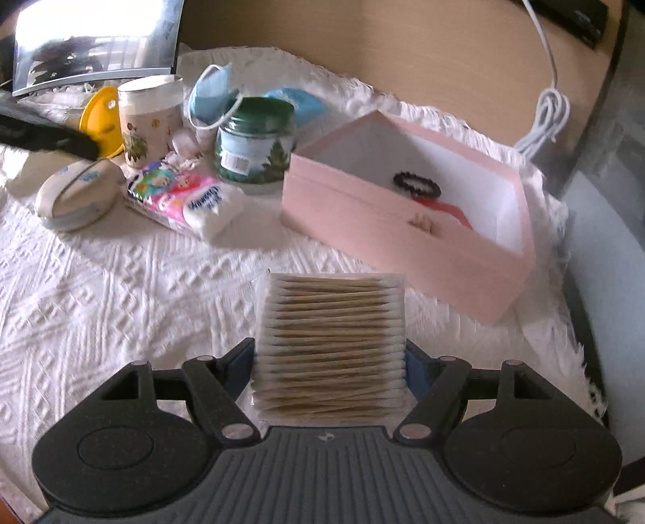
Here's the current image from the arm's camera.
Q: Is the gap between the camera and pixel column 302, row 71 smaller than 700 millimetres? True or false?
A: True
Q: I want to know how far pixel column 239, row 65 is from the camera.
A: I'd say 346 millimetres.
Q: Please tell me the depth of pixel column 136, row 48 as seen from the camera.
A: Looks like 276 millimetres.
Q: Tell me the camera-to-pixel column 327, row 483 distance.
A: Close to 44 millimetres.
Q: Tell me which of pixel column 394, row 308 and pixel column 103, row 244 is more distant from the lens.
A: That's pixel column 103, row 244.
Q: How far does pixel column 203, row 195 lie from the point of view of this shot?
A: That's 220 millimetres.
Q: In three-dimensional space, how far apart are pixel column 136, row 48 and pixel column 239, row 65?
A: 166 millimetres
